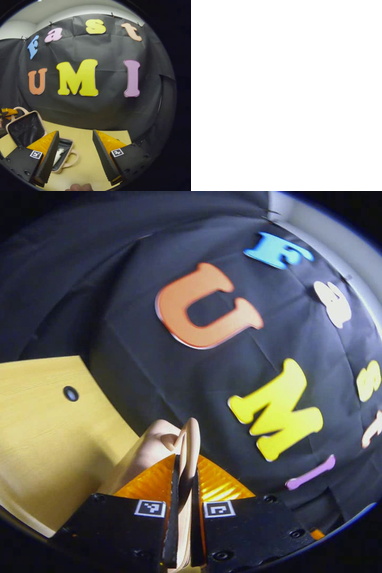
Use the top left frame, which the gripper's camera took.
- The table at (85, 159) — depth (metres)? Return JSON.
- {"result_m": 0.414}
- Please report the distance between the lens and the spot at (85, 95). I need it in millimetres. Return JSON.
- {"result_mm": 727}
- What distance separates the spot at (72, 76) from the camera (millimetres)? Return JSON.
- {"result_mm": 706}
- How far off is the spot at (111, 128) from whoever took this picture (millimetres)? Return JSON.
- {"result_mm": 768}
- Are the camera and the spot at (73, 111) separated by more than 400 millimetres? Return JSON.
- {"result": true}
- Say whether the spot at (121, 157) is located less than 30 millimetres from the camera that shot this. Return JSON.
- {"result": false}
